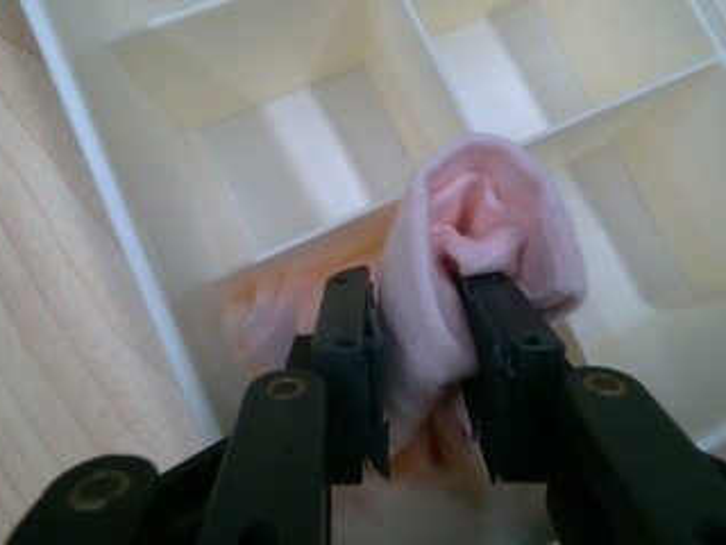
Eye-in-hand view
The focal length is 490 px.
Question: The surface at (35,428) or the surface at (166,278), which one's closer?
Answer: The surface at (166,278)

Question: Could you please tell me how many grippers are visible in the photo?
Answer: One gripper.

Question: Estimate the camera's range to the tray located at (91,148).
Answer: 72 mm

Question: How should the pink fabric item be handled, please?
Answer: Please grip it gently but securely, as it is soft and could snag or slip.

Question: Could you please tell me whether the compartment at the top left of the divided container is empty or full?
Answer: That compartment is empty.

